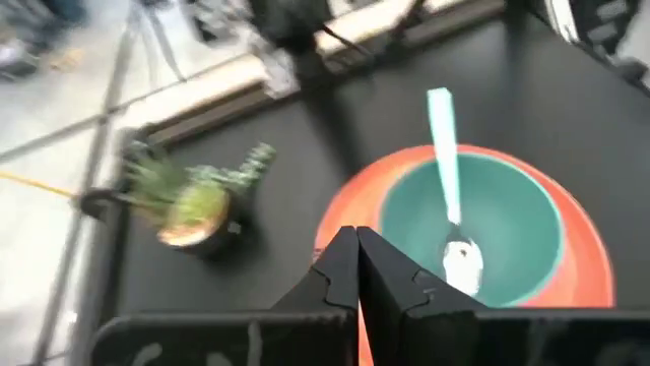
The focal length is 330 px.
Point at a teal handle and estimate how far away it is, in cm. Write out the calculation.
Pixel: (439, 96)
Endpoints: (439, 88), (451, 222)
Span in the image = sqrt((451 - 439)^2 + (222 - 88)^2) = 135 px
Physical span: about 13.4 cm
Depth = focal length * physical span / span in the image = 330 * 13.4 / 135 = 32.8 cm
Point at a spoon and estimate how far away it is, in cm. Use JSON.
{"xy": [461, 254], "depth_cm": 32.5}
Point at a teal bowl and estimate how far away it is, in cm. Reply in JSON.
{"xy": [511, 224], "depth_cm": 30.3}
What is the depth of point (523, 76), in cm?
44.7
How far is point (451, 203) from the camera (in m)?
0.321
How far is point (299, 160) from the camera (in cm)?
48.1
